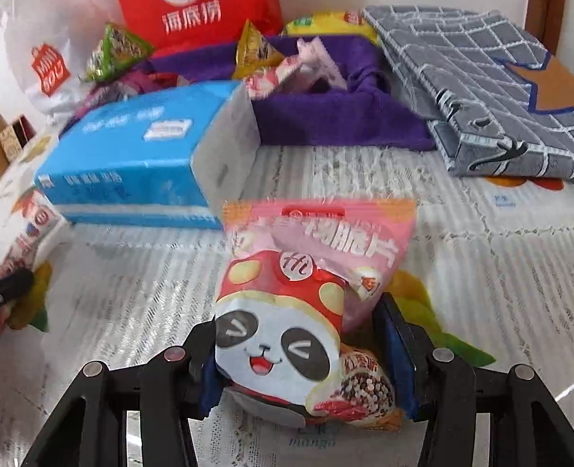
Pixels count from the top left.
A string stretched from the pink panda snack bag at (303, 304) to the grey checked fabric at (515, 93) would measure 29 cm.
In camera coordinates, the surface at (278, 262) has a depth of 9 cm.
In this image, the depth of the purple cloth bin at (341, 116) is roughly 18 cm.
